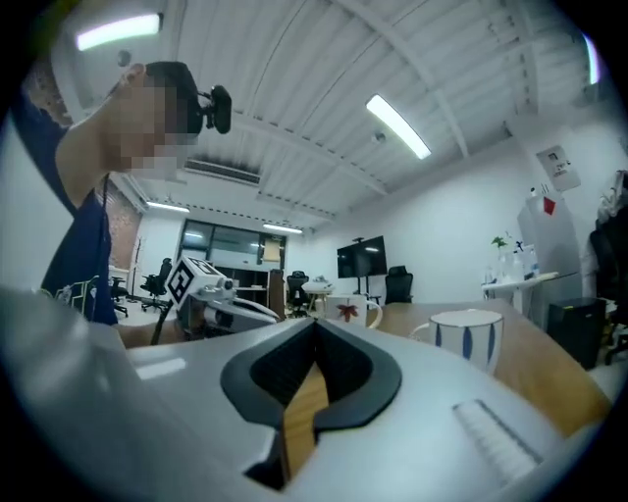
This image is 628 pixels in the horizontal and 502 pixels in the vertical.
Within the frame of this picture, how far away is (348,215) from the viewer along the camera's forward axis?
3.99m

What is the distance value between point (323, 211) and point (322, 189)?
103.0 cm

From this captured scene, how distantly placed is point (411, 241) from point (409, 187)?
1.14 meters

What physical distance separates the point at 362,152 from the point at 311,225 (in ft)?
10.85

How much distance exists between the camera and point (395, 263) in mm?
2650

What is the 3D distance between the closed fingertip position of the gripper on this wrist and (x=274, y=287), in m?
2.06

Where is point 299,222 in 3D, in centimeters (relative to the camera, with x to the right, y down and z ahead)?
(-58.7, -84.7, 493.6)

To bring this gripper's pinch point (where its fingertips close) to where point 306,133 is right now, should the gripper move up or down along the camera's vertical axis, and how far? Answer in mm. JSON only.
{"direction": "up", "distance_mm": 1778}

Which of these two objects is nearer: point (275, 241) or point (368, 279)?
point (368, 279)

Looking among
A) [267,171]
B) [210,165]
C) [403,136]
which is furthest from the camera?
[267,171]

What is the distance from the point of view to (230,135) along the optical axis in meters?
1.82

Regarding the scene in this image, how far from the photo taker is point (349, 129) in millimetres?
1832

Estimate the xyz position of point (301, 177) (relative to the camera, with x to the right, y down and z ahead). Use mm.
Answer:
(-324, -1459, 2940)

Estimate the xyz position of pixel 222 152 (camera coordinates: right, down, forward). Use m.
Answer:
(-1.701, -1.699, 2.116)

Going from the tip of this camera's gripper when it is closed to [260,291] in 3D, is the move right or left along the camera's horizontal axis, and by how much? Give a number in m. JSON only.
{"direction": "left", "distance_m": 0.834}

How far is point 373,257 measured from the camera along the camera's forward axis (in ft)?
8.89

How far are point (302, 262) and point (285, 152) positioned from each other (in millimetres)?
3604

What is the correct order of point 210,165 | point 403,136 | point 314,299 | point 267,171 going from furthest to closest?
1. point 314,299
2. point 267,171
3. point 210,165
4. point 403,136

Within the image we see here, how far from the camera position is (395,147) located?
6.684 feet

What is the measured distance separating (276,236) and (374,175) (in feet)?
12.25

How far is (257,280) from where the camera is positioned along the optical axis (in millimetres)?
2163

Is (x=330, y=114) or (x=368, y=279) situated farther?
(x=368, y=279)

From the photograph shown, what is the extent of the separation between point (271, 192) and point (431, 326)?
3824mm

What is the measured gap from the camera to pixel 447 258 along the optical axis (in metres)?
1.89

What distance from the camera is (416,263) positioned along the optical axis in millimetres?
2320

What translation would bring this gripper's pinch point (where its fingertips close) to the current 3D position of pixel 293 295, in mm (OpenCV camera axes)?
(-533, 1080, 3212)
